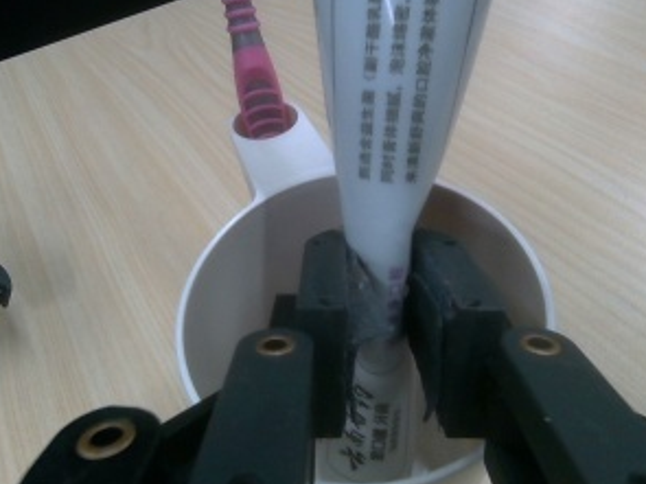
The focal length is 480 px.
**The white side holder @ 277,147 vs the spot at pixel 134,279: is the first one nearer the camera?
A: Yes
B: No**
A

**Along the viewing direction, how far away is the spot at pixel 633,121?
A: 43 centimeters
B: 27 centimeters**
B

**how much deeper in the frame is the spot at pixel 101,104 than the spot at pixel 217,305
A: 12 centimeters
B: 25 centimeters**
B

